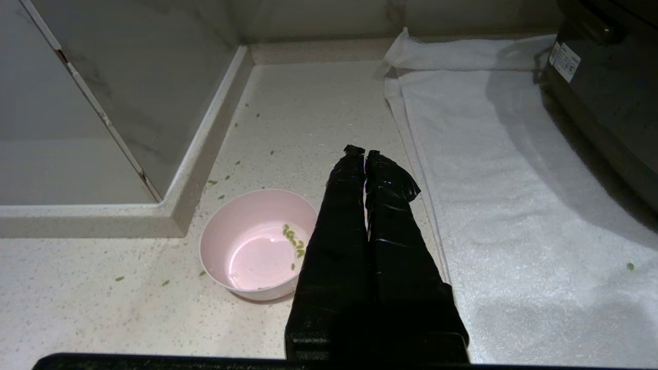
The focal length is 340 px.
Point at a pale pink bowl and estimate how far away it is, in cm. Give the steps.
Position in the image: (248, 253)
Opposite edges: (206, 226), (297, 254)
Size in pixels = sqrt((297 - 206)^2 + (254 - 226)^2) = 95 px
True size ≈ 9.6 cm
Depth = focal length * true size / size in pixels = 340 * 9.6 / 95 = 34.4 cm
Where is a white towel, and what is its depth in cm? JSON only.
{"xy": [547, 227], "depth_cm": 35.8}
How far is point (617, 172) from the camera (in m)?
0.37
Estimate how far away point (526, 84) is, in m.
0.52
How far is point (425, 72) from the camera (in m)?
0.57
